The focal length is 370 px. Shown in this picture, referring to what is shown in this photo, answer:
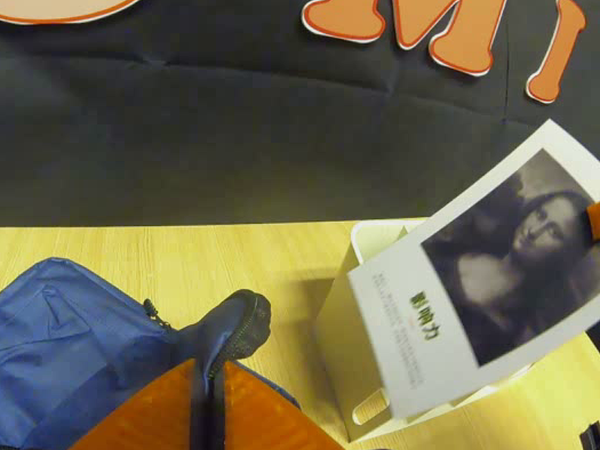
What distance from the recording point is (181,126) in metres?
0.464

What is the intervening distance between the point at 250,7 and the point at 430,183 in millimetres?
520

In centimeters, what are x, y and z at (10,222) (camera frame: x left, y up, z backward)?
(48.8, 0.2, -48.2)

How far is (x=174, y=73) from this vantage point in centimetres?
40.1

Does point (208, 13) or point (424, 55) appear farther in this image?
point (424, 55)

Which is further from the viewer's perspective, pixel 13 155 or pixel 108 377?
pixel 13 155

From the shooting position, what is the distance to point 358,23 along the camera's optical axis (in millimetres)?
410

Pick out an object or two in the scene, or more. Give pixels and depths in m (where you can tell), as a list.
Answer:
- wooden table [151,252]: 0.547 m
- blue schoolbag [15,366]: 0.241 m
- white bookshelf [346,344]: 0.413 m
- book [511,270]

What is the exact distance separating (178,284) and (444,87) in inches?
21.89

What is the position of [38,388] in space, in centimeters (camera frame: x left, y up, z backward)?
(22.3, -17.8, -23.7)

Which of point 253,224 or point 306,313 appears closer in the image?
point 306,313

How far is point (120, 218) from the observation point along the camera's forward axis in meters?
0.559

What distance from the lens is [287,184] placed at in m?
0.610

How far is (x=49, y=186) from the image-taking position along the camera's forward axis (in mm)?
463

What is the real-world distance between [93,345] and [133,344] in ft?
0.135

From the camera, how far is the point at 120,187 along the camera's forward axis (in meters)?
0.511

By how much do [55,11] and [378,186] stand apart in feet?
2.002

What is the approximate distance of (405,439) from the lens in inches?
14.96
